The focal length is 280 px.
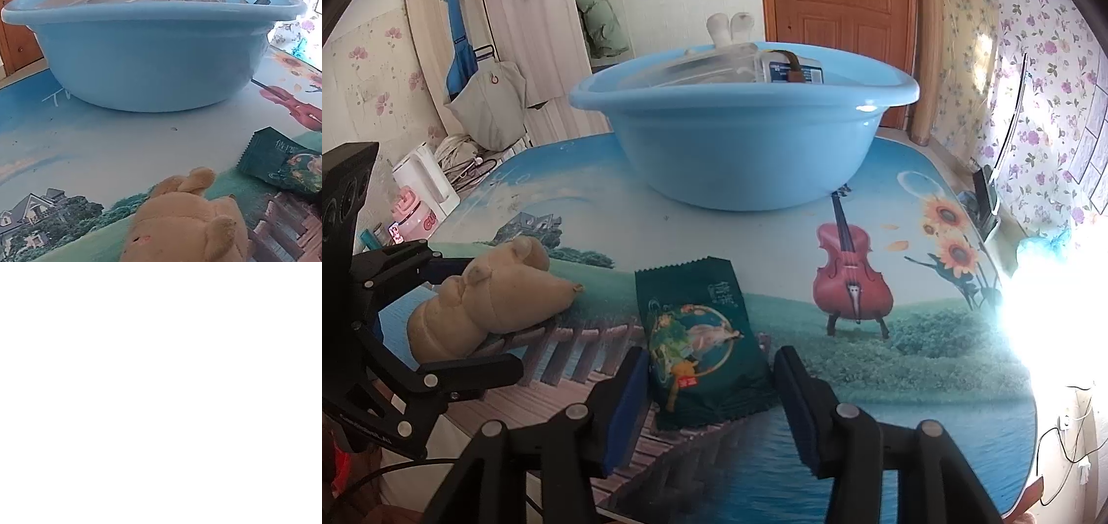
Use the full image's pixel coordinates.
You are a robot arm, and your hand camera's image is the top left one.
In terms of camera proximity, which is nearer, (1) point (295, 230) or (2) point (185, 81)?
(1) point (295, 230)

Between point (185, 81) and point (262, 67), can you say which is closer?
point (185, 81)

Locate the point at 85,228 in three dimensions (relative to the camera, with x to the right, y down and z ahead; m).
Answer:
(-0.041, 0.050, 0.141)

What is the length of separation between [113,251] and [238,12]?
13.8 centimetres

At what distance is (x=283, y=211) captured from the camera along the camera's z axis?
15.0 cm

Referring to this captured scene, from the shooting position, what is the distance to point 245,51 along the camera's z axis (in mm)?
185

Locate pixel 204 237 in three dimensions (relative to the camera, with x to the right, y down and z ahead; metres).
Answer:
(0.014, 0.034, 0.086)

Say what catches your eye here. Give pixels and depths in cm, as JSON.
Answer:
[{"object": "packet", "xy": [292, 166], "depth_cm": 16.8}]

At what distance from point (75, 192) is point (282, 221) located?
0.400 ft

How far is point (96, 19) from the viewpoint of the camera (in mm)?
133

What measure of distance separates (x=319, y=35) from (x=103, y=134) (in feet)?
4.446

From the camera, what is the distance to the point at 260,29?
0.170 metres

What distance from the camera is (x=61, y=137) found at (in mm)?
202

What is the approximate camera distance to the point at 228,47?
6.75 inches

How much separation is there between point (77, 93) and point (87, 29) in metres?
0.077

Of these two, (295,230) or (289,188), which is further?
(289,188)

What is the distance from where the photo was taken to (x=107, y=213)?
0.488 ft

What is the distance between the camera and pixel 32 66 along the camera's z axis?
1561 mm
